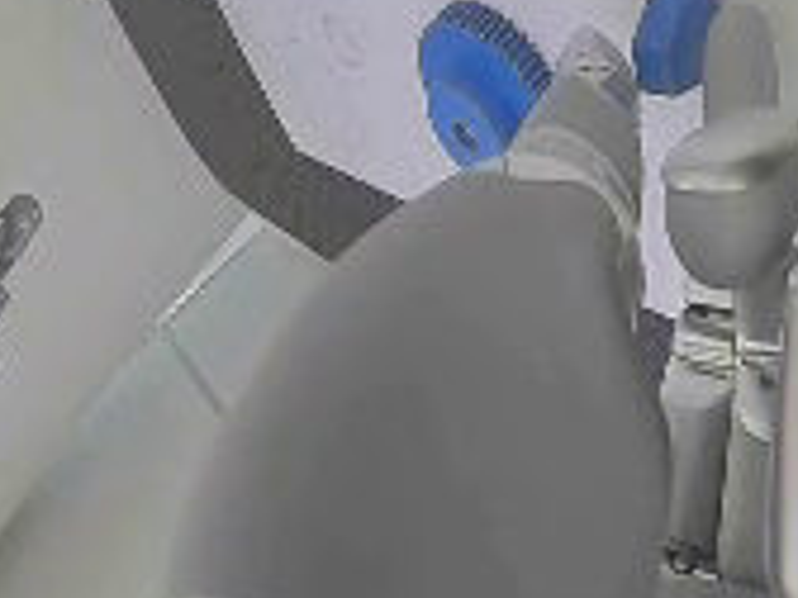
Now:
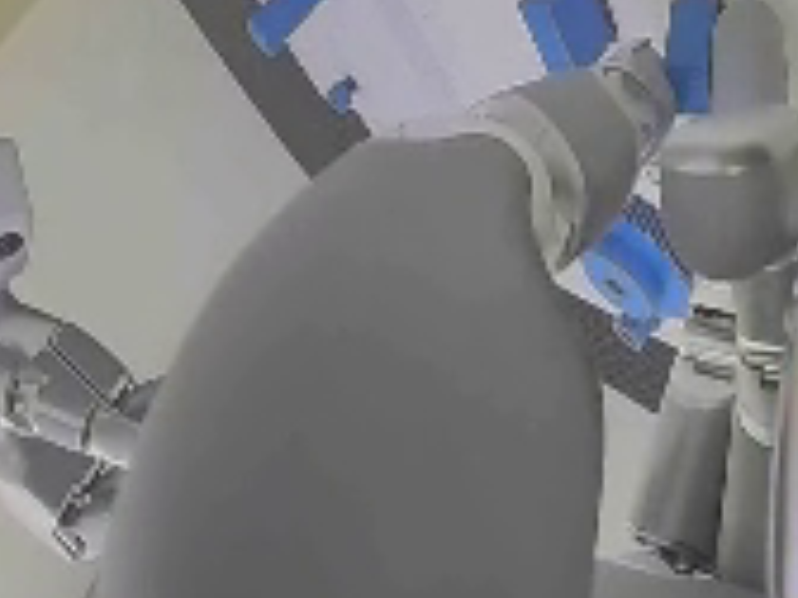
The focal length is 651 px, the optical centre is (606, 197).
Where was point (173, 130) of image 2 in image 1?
[75, 116]
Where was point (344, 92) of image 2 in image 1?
out of view
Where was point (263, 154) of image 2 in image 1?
[166, 154]
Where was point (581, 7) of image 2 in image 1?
out of view
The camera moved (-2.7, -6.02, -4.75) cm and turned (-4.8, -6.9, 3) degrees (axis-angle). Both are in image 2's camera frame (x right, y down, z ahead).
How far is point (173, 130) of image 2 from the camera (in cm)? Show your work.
Same point in image 1: (75, 116)
Lens distortion: too large to triangulate
Depth ≈ 129.7 cm
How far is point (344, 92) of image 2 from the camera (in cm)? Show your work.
Same point in image 1: out of view, so can't triangulate
Depth ≈ 31.6 cm
